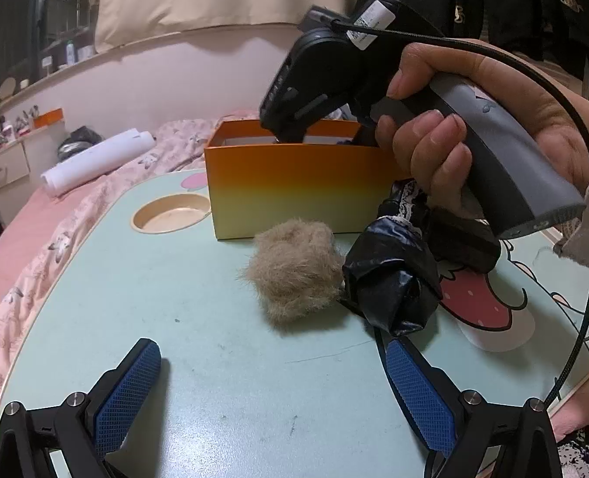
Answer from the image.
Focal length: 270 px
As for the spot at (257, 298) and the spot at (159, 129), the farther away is the spot at (159, 129).
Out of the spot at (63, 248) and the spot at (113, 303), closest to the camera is the spot at (113, 303).
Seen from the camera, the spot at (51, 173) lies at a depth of 0.694 meters.
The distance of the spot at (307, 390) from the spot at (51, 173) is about 1.157 meters.
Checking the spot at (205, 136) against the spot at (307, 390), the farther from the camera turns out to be the spot at (205, 136).
